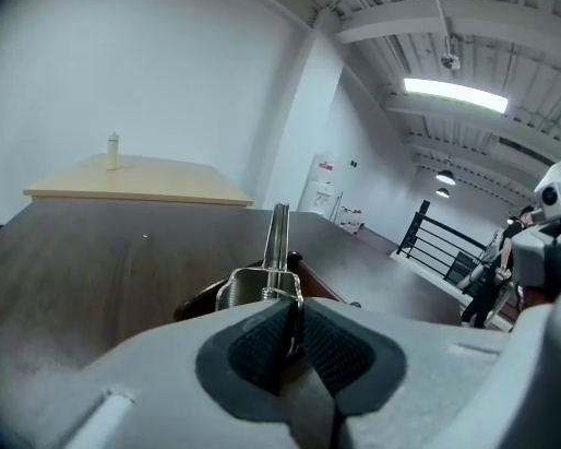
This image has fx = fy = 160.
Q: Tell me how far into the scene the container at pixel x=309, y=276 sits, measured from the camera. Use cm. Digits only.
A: 20
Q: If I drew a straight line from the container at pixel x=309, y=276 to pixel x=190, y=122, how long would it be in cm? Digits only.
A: 161
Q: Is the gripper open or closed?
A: The gripper looks closed, with its fingers pinched together on something.
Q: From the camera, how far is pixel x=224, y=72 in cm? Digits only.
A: 112
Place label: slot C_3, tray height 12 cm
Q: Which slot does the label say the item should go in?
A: Slot C_3
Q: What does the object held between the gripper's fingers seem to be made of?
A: It seems to be made of shiny metal.
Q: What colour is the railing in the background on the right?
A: The railing is black.
